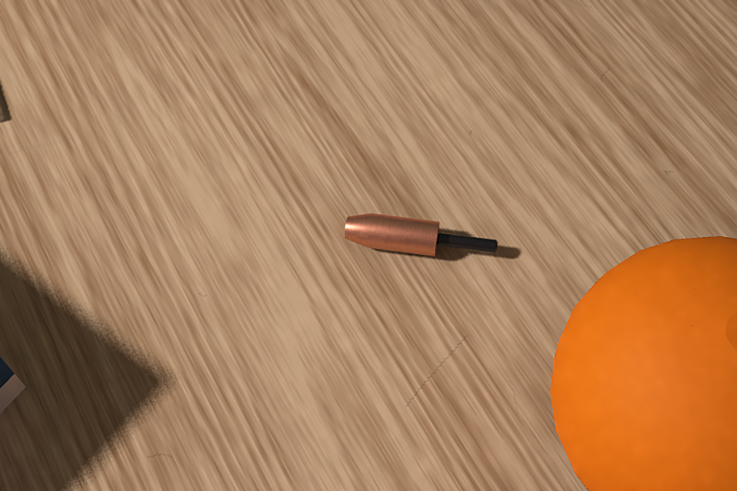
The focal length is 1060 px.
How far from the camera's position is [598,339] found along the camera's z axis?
244mm

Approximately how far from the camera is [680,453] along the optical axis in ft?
0.747

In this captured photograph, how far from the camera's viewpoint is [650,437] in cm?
23.1

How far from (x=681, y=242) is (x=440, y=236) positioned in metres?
0.082

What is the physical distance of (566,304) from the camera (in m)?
0.313

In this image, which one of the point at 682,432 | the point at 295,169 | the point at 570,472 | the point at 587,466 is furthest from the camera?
the point at 295,169

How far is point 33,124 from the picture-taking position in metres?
0.351

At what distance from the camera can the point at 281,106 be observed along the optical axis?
351mm

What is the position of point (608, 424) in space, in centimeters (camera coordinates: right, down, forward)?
(5.4, 4.0, 23.7)

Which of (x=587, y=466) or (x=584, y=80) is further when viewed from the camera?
(x=584, y=80)

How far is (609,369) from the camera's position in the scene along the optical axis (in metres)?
0.239

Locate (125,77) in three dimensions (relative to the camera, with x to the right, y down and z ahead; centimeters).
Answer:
(-8.2, -5.7, 35.9)

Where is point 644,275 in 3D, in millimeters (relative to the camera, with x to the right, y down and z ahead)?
(64, 7, 247)

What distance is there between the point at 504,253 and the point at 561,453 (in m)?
0.064

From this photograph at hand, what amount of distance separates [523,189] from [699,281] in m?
0.101

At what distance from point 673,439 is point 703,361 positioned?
0.059 feet

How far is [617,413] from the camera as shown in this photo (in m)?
0.235

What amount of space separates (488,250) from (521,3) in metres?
0.102

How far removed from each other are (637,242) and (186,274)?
0.137m

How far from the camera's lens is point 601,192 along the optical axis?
0.331 metres

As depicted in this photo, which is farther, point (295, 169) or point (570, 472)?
point (295, 169)

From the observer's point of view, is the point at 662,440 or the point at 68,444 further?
the point at 68,444

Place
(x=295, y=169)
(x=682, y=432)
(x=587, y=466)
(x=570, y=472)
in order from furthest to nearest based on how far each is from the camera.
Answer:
(x=295, y=169) → (x=570, y=472) → (x=587, y=466) → (x=682, y=432)
